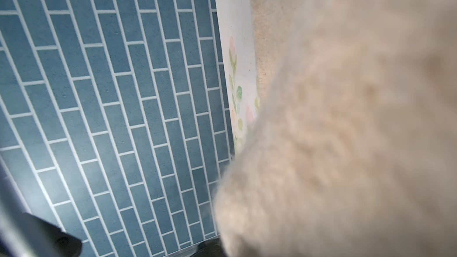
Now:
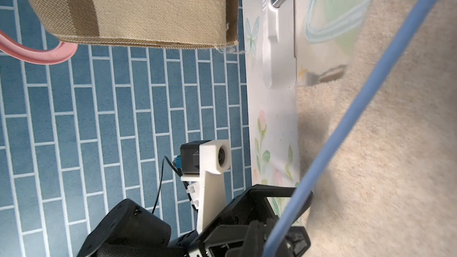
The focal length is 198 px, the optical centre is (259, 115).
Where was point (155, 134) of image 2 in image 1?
[114, 74]
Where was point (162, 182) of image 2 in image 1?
[132, 126]
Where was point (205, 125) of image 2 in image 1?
[174, 63]
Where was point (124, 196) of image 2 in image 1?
[93, 142]
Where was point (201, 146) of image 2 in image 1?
moved
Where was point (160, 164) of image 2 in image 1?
[126, 107]
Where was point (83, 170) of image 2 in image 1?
[37, 116]
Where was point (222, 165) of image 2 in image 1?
moved
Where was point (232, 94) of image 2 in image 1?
[203, 24]
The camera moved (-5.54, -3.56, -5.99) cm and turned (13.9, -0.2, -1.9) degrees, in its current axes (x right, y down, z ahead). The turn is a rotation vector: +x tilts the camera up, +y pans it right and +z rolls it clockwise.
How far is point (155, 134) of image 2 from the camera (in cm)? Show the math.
In image 1: (114, 74)
Lens distortion: small
Corrected for the turn = (114, 74) rotated by (-13.9, 0.2, 1.9) degrees = (119, 118)
Disparity in x = 119 - 155 = -36 px
Pixels from centre = 119 - 259 = -140 px
Depth = (focal length * move right - pixels from centre * move ahead) / disparity = (198 * (-5.54) - (-140) * (-5.99)) / (-36) = (-1096.92 - 838.6) / (-36) = -1935.52 / (-36) = 53.8 cm
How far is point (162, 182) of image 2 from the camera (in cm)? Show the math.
In image 1: (132, 126)
Lens distortion: small, but non-square pixels can throw off triangulation
Depth by eye ≈ 55.4 cm
